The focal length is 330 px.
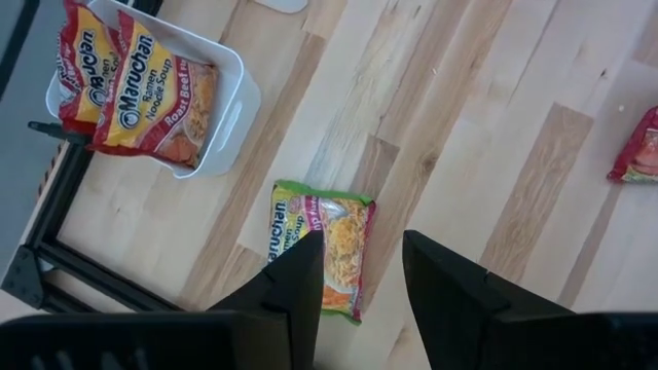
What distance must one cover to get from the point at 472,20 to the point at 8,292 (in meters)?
0.665

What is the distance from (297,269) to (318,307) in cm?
2.2

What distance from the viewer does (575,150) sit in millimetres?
362

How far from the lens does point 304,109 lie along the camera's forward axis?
40.5 cm

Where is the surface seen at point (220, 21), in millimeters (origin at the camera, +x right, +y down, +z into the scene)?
(-143, -215, 424)

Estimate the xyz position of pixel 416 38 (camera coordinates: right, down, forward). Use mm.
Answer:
(101, -178, 391)

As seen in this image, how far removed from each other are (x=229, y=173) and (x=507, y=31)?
367mm

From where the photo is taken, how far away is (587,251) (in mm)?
356

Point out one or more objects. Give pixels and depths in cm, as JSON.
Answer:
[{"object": "green-edged packet", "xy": [345, 247], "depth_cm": 35.7}]

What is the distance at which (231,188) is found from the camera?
1.350 feet

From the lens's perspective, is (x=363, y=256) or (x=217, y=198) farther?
(x=217, y=198)

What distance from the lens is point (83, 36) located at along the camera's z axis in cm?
33.7

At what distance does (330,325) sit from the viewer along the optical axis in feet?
1.272

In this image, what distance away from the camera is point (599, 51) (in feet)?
1.192

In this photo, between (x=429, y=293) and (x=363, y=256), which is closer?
(x=429, y=293)

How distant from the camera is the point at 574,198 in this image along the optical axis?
1.182ft

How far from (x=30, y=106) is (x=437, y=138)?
1875 millimetres

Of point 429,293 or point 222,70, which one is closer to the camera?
point 429,293
